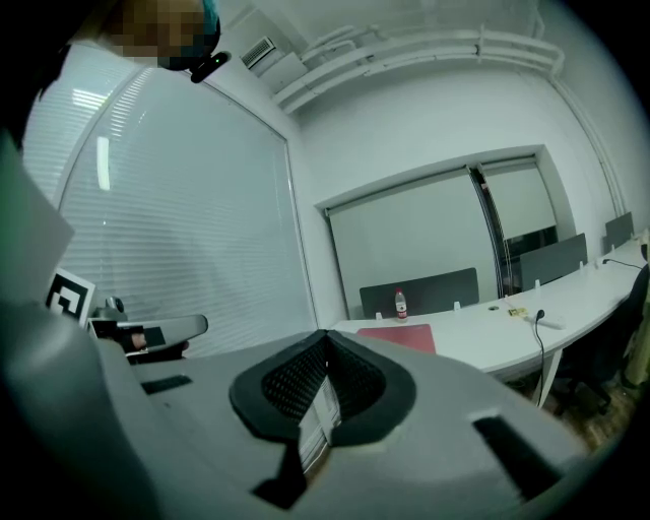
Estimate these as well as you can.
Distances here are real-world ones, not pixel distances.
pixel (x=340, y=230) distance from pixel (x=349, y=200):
0.275 m
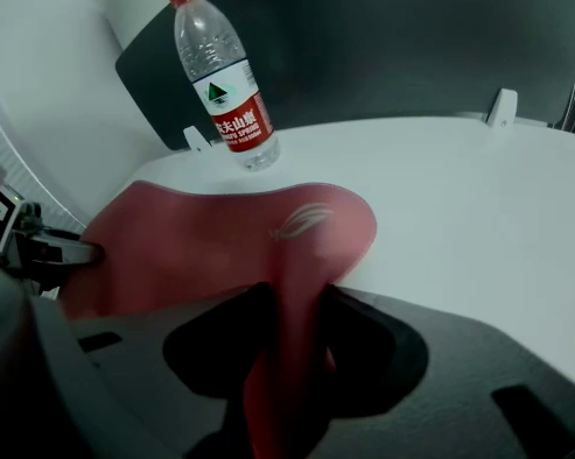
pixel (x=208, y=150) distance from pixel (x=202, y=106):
0.088 m
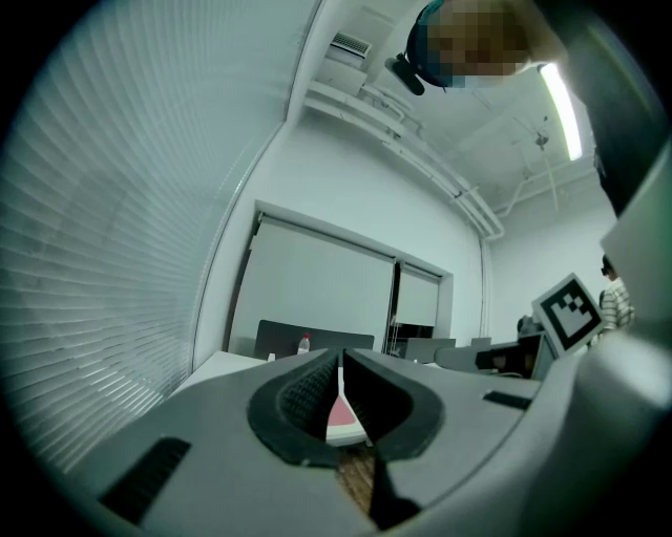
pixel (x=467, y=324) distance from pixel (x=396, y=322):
1.263 m
